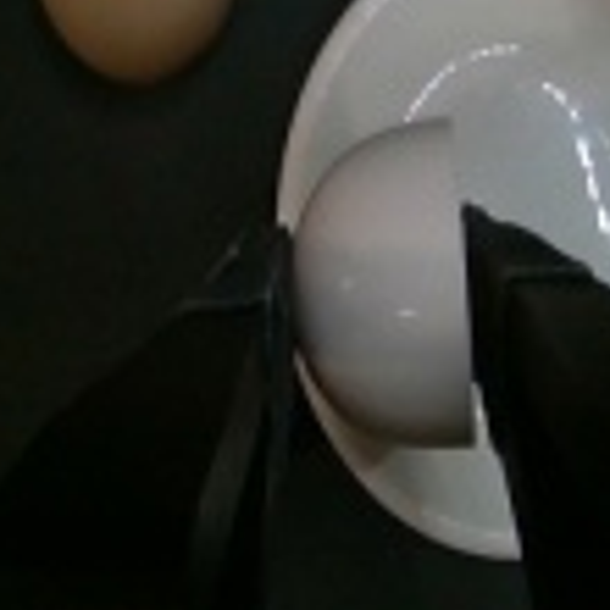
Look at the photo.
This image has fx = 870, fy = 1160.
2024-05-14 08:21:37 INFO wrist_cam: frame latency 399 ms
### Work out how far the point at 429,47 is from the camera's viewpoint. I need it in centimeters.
The point at 429,47 sits about 21.3cm away.

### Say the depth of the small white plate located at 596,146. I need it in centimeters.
Maybe 21.7cm.

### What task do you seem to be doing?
Picking up or placing something at a dish

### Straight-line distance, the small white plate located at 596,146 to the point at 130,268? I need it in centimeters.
~12.1cm

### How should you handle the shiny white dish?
Gently, without knocking its rim

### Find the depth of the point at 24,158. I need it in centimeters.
Somewhere near 22.5cm.

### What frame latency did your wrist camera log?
399 ms

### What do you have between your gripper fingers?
A pale, dome-shaped object with one flat side

